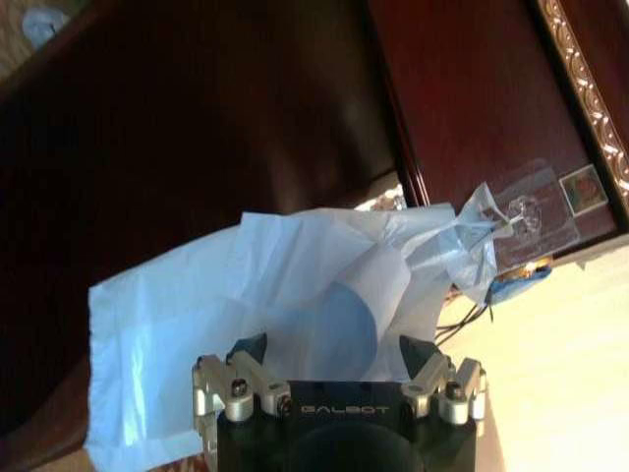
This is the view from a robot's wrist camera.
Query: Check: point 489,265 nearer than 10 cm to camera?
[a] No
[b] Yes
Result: [a]
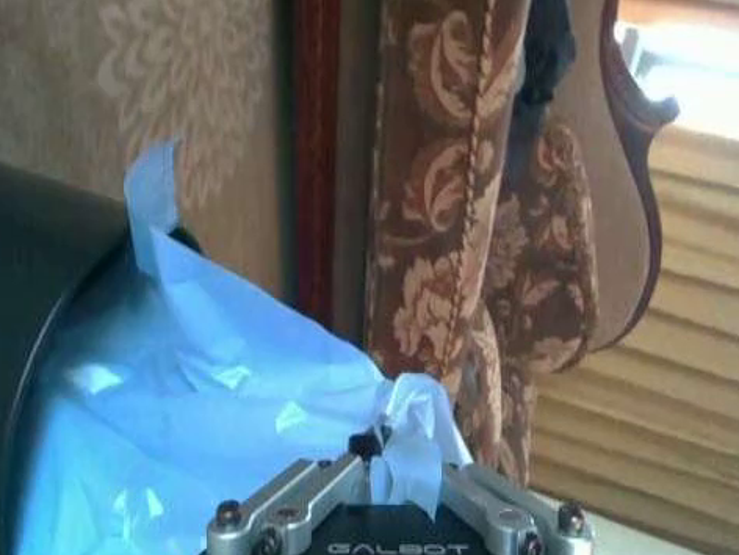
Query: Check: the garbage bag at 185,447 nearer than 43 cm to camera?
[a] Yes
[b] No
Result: [a]
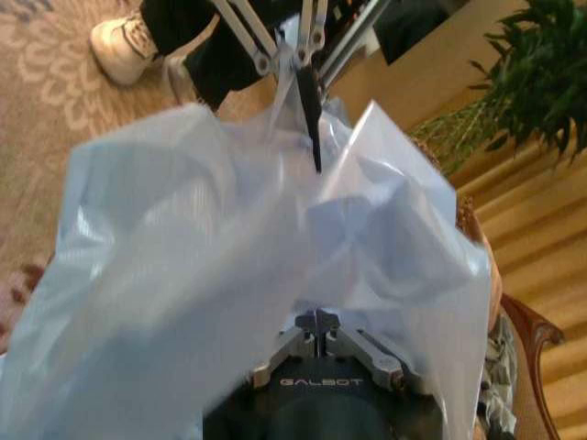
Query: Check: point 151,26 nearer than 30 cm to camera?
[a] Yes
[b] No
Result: [b]
